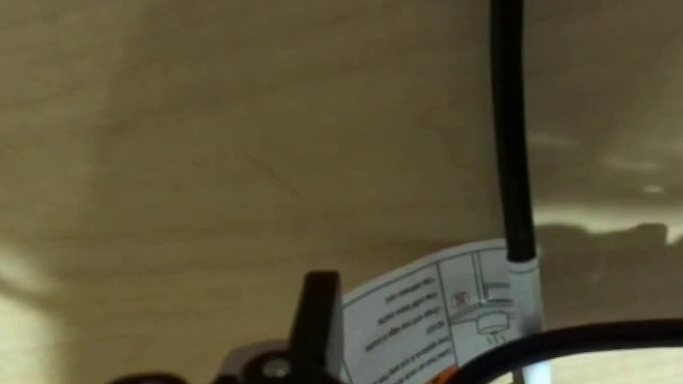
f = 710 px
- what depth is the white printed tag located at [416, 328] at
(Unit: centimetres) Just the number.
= 20.3
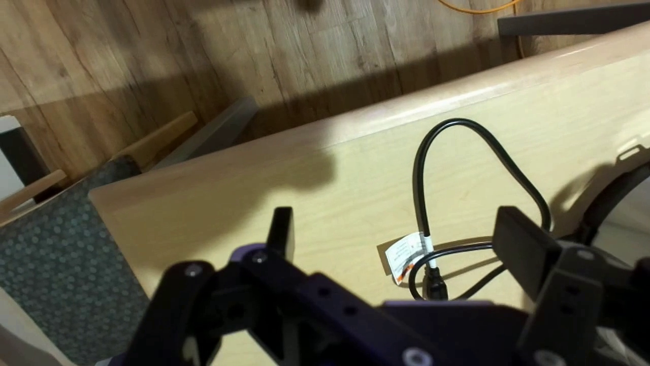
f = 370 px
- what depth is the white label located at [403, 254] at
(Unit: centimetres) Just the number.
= 44.9
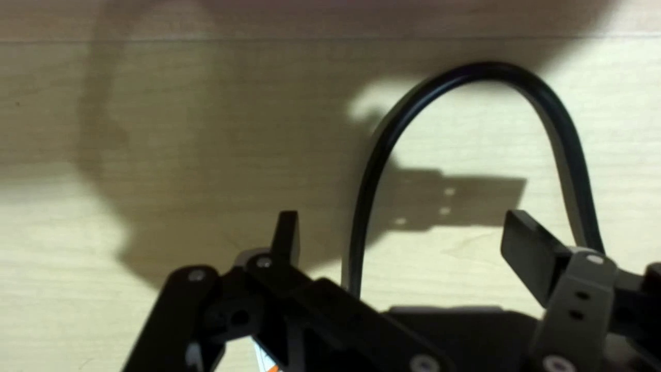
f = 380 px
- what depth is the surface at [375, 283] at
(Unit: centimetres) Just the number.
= 21.4
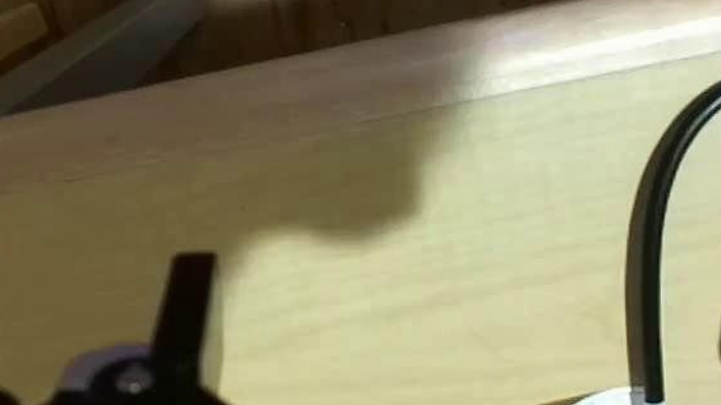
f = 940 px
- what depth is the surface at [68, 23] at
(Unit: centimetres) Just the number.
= 116.1
